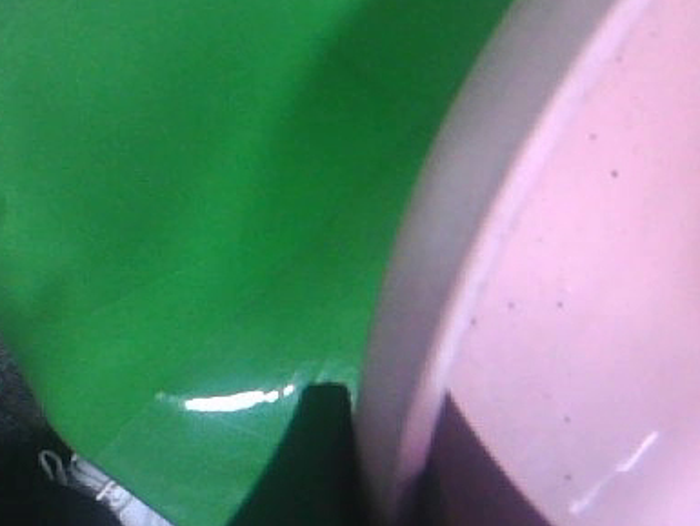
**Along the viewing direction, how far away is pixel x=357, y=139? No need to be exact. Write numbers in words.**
Twenty-two centimetres

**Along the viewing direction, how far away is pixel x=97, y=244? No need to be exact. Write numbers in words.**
Twenty centimetres

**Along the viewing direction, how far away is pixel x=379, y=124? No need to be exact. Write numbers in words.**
Twenty-two centimetres

